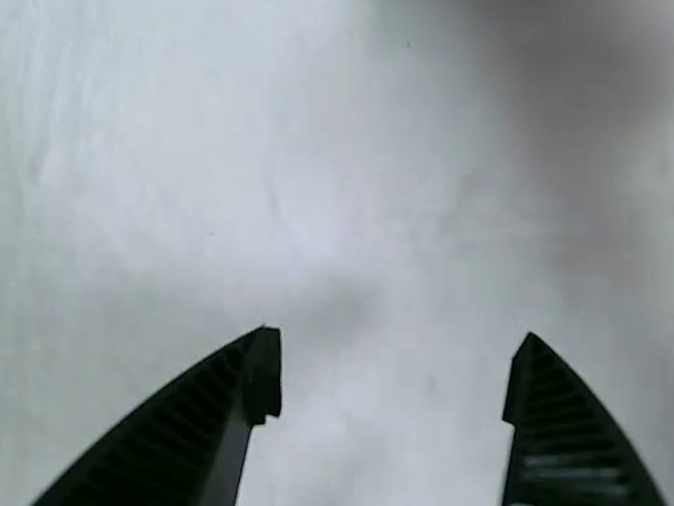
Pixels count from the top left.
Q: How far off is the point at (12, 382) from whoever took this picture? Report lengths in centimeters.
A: 16.9 cm
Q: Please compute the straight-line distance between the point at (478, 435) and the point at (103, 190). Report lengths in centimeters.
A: 12.9 cm
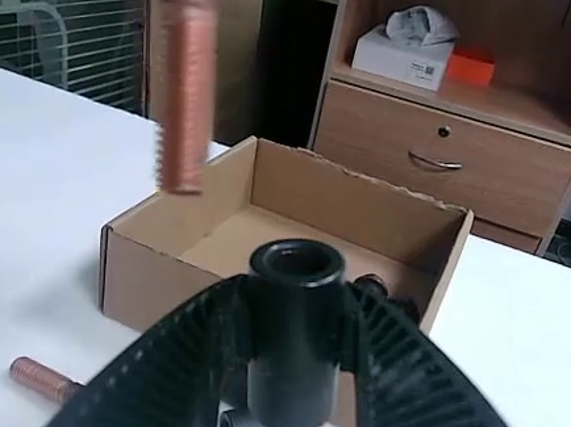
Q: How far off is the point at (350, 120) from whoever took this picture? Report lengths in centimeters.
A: 121.4 cm
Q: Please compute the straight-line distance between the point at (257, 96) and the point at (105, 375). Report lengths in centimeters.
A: 160.9 cm
